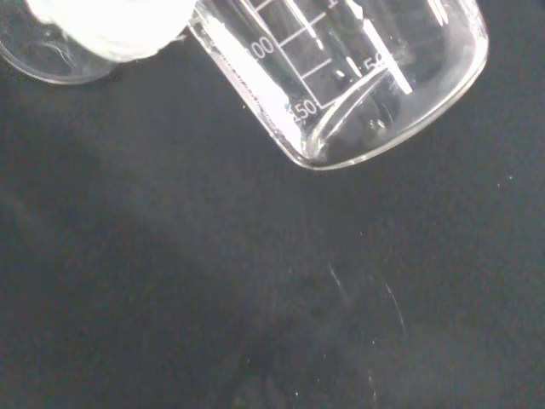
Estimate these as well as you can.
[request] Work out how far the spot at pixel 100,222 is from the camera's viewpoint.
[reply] 227mm
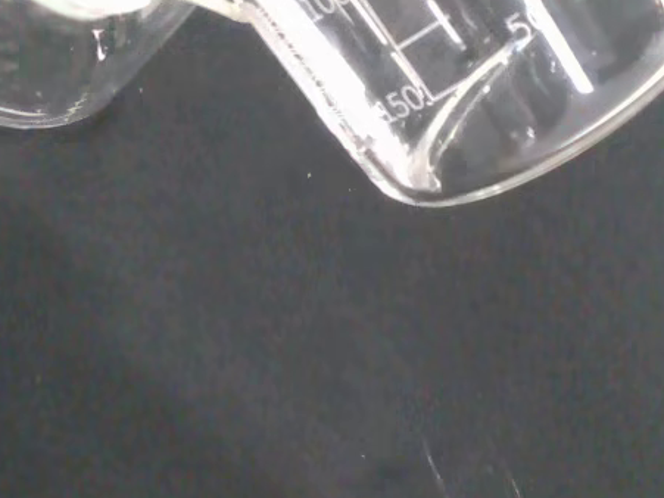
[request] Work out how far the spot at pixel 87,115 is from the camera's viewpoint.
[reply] 251mm
